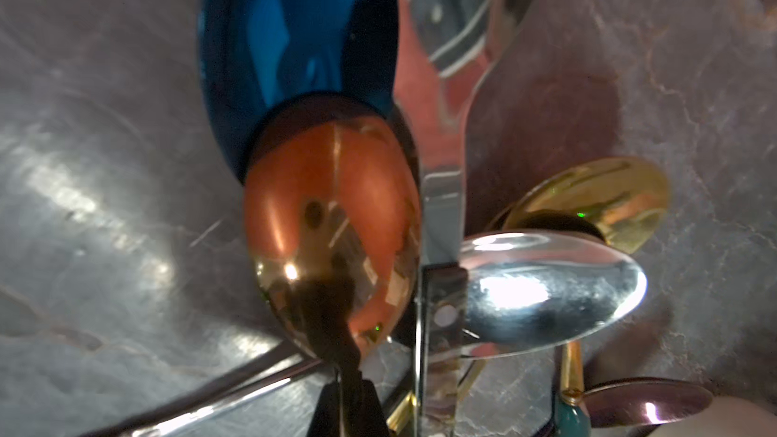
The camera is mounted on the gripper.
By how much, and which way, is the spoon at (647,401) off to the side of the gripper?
Close to 11.8cm to the right.
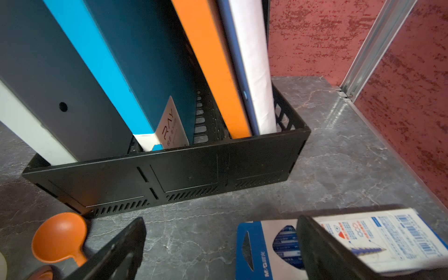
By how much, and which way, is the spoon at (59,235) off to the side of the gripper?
Close to 17.6cm to the left.
